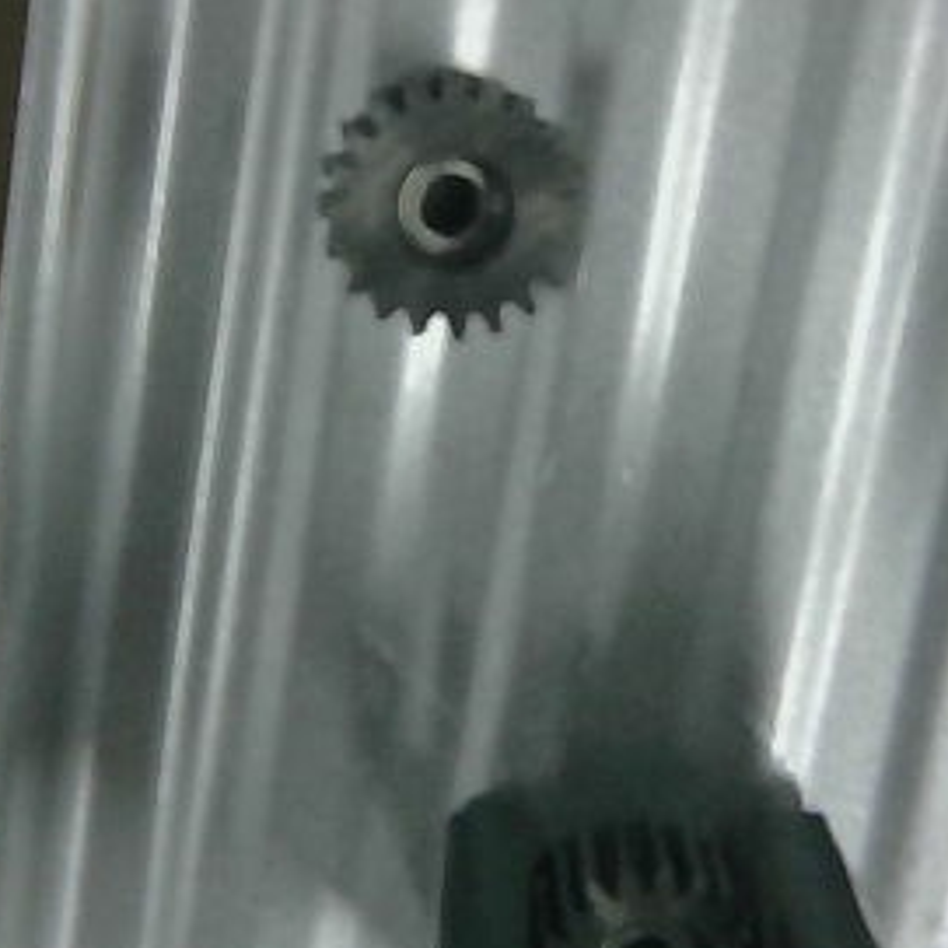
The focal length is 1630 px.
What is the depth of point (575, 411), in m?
0.16
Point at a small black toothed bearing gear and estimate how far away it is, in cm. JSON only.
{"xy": [453, 187], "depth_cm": 14.6}
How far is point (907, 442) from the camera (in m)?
0.16
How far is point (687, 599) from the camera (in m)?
0.16
